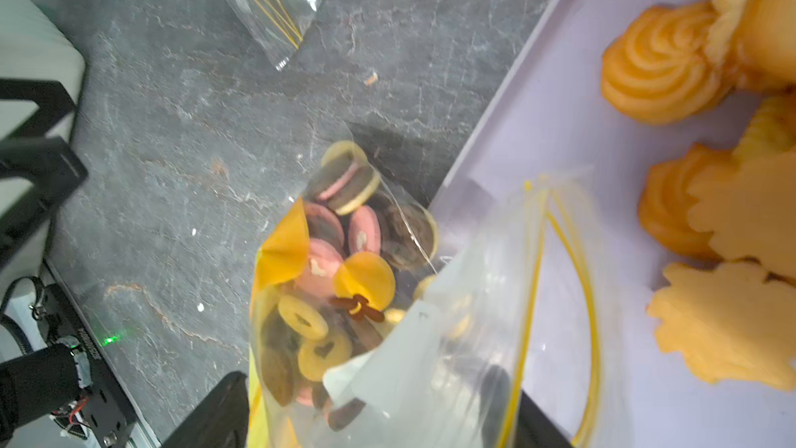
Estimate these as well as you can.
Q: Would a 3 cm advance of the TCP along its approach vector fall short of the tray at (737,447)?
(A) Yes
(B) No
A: B
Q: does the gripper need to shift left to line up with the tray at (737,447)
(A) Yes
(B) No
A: B
